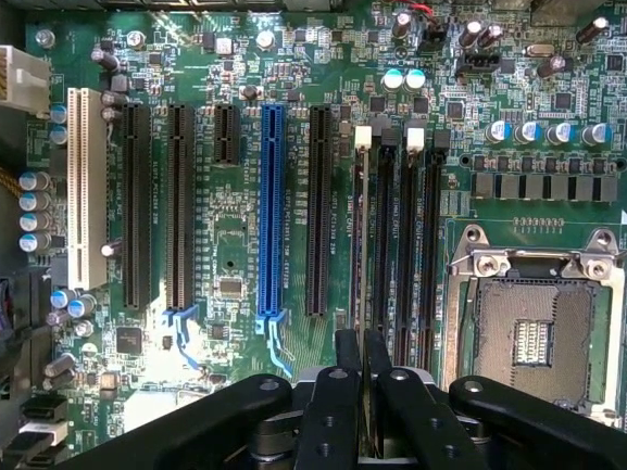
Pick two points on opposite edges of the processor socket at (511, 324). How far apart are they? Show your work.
True span ≈ 7.8 cm
Edge pixels: (445, 323), (623, 328)
Span in the image = √((623 - 445)² + (328 - 323)²) = 178 px
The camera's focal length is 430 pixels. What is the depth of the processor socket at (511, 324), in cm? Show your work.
Distance from the camera = focal length × true span / span in the image = 430 × 7.8 / 178 = 18.8 cm
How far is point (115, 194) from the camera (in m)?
0.19
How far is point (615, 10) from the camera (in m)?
0.18
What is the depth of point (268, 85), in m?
0.19
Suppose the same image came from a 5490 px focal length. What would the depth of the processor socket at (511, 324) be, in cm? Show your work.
Distance from the camera = focal length × true span / span in the image = 5490 × 7.8 / 178 = 240.6 cm
